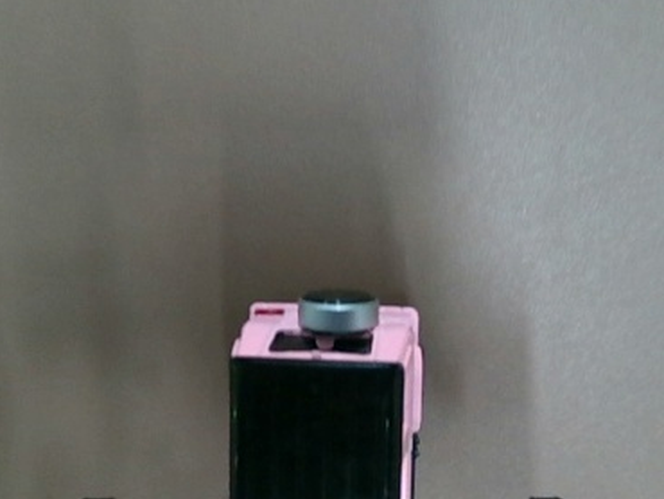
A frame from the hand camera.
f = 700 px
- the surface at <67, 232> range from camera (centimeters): 22.5
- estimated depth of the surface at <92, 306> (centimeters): 22.7
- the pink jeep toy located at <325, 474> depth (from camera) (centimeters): 16.8
